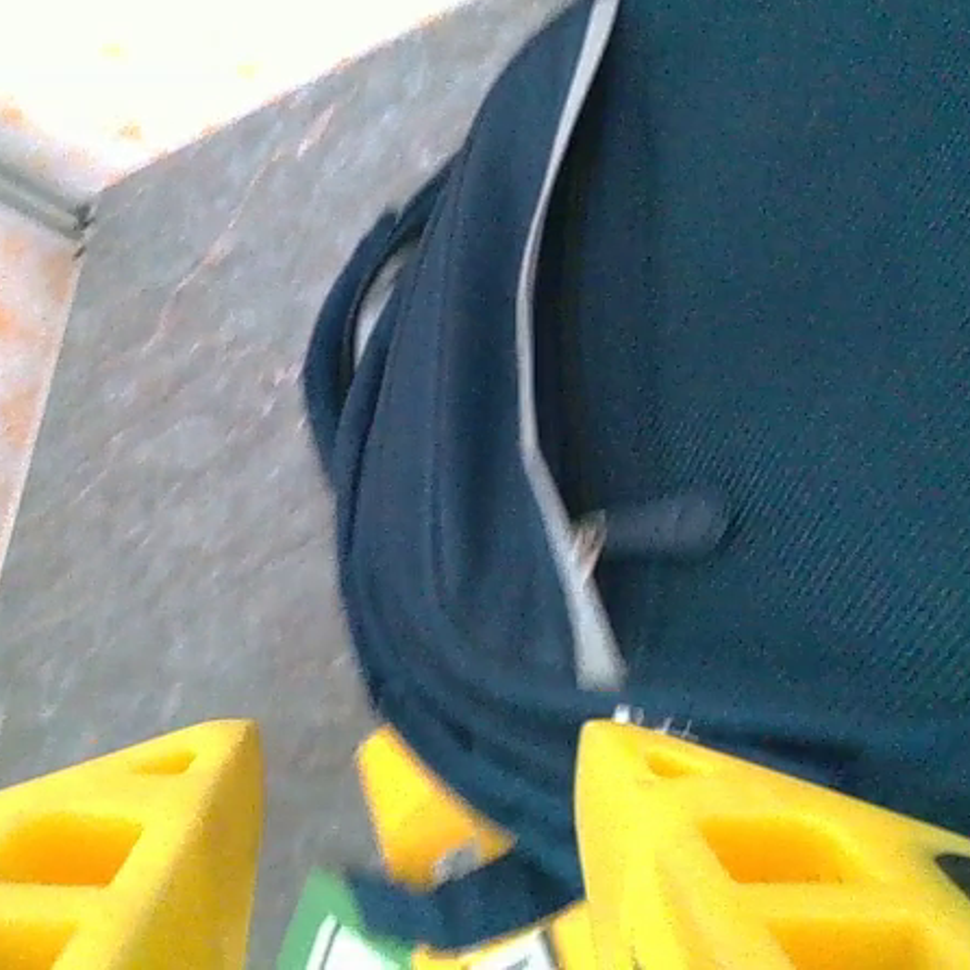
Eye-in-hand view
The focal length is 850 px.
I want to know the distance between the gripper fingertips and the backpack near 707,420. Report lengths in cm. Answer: About 14.3cm straight-line.
